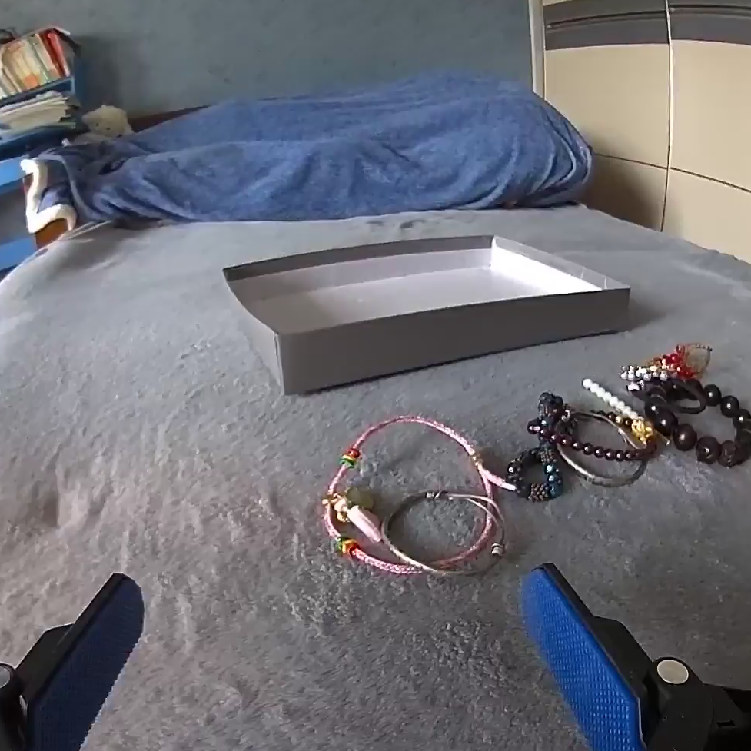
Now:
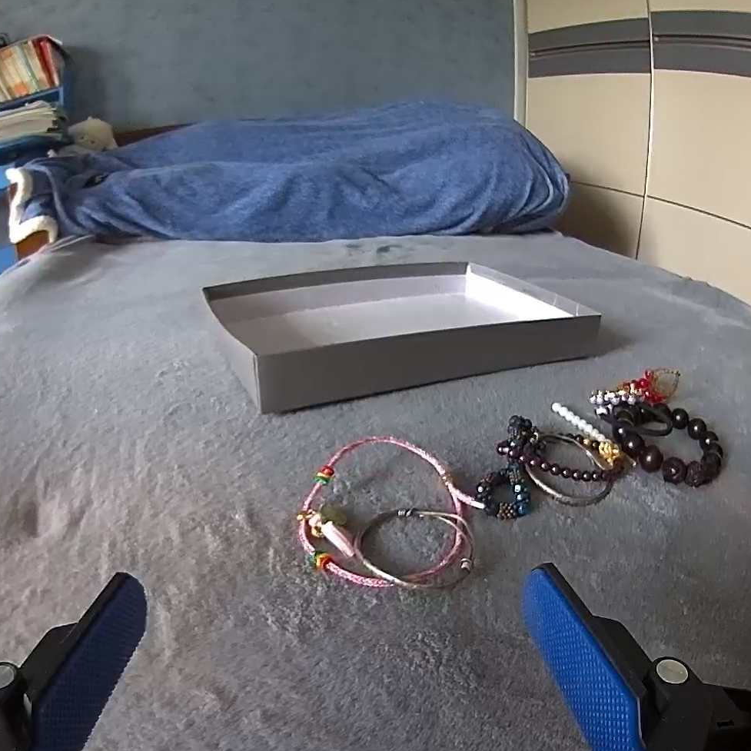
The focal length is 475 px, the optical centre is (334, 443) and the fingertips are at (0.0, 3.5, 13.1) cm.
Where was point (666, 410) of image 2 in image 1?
[698, 387]
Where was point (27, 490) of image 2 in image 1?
[47, 480]
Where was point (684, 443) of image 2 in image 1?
[717, 421]
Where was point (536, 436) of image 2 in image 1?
[567, 413]
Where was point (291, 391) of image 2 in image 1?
[315, 371]
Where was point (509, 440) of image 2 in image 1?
[540, 418]
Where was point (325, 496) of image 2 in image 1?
[351, 479]
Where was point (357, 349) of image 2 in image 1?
[382, 326]
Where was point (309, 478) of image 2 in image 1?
[335, 460]
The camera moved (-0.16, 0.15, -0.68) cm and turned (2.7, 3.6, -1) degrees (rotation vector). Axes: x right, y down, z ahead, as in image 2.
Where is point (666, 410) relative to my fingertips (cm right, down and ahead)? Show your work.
In image 1: (698, 387)
Lens distortion: too large to triangulate
Estimated depth ≈ 25.9 cm
Right of the camera ≈ 22.0 cm
Down from the camera ≈ -2.2 cm
Offset = (right, down, depth) - fingertips = (22.0, -2.2, 25.9) - (0.0, 3.5, 13.1) = (22.0, -5.7, 12.8) cm
Would the fingertips close on that exact spot? no
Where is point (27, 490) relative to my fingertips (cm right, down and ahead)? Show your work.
In image 1: (47, 480)
Lens distortion: too large to triangulate
Estimated depth ≈ 20.3 cm
Right of the camera ≈ -15.5 cm
Down from the camera ≈ 2.4 cm
Offset = (right, down, depth) - fingertips = (-15.5, 2.4, 20.3) - (0.0, 3.5, 13.1) = (-15.5, -1.1, 7.2) cm
Would the fingertips close on that exact spot? no
